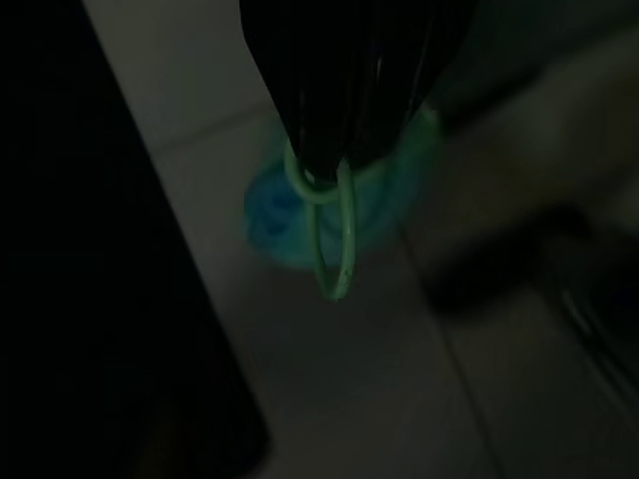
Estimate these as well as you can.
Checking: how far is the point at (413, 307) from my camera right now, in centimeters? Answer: 66.3 cm.
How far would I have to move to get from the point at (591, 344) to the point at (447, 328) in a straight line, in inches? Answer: 9.8 in.
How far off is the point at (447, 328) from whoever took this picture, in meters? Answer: 0.663 m.
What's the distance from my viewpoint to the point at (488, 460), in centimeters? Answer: 66.6 cm.
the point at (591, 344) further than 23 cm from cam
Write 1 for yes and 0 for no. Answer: 1
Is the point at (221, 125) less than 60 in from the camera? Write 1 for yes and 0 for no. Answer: 1
